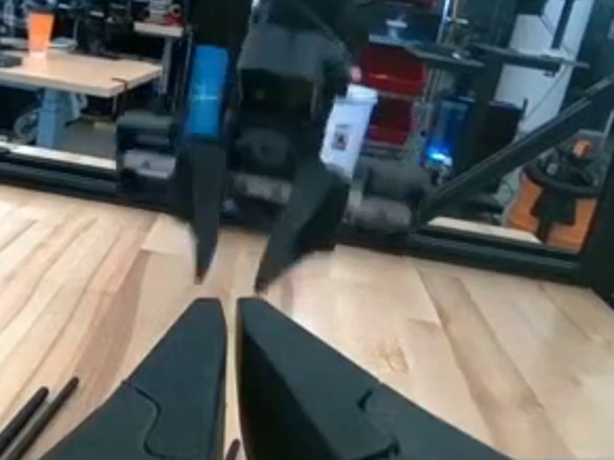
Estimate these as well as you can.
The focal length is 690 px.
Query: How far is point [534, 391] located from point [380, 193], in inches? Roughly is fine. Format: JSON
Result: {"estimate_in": 10}
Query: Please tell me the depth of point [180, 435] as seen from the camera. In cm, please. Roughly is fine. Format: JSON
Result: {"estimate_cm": 6}
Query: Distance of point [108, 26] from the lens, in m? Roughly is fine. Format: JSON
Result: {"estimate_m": 2.50}
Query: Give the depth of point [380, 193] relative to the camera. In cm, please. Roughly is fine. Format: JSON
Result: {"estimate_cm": 39}
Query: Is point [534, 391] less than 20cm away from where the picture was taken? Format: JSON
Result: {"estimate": false}
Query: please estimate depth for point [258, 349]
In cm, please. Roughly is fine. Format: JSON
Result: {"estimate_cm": 9}
